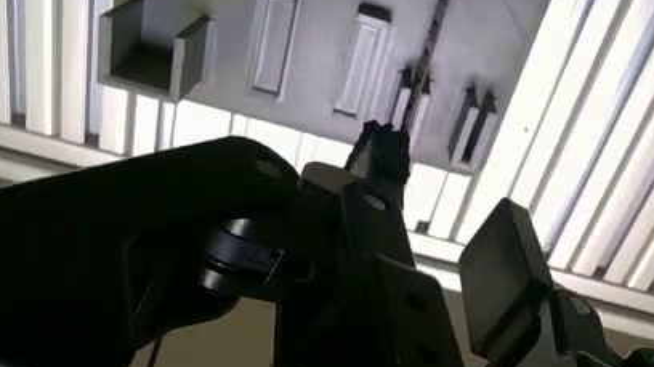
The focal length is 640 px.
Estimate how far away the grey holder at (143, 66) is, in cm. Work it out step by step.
Real size ~ 4.8 cm
Opposite edges: (100, 34), (204, 61)
Size in pixels = sqrt((204 - 100)**2 + (61 - 34)**2) = 107 px
Depth = focal length * real size / size in pixels = 640 * 4.8 / 107 = 28.7 cm
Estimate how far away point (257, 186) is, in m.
0.100
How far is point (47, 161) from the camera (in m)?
0.369
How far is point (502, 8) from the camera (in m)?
0.313
